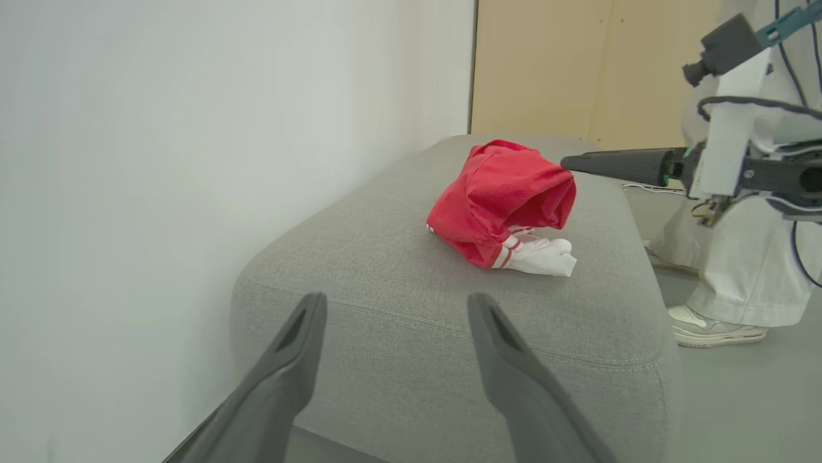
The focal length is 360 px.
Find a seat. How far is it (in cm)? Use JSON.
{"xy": [375, 249], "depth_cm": 45.7}
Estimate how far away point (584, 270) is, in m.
0.399
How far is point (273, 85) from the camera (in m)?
0.598
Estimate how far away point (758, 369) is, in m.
0.706
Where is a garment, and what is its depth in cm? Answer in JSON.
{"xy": [499, 198], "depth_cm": 34.5}
